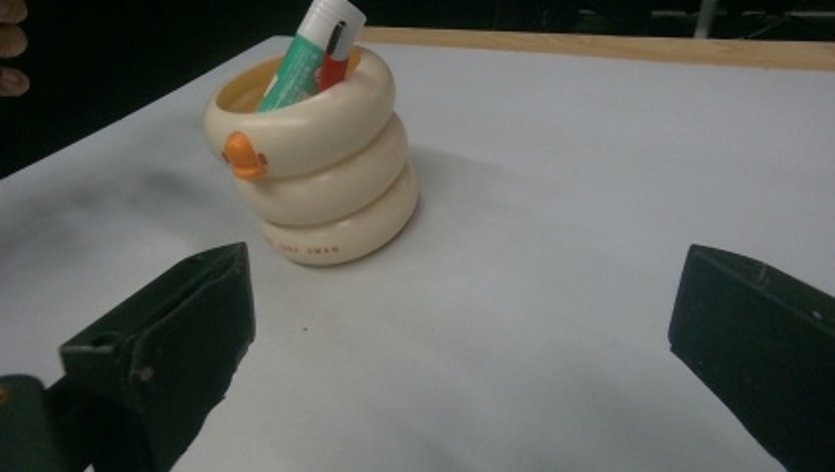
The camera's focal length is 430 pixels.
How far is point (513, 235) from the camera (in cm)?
24.6
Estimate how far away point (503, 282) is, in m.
0.22
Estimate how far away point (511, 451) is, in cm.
16.3
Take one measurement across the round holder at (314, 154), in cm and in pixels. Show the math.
True size: about 9.0 cm
Edge pixels: (236, 177), (406, 136)
Apparent size = sqrt((406 - 236)^2 + (177 - 136)^2) = 175 px
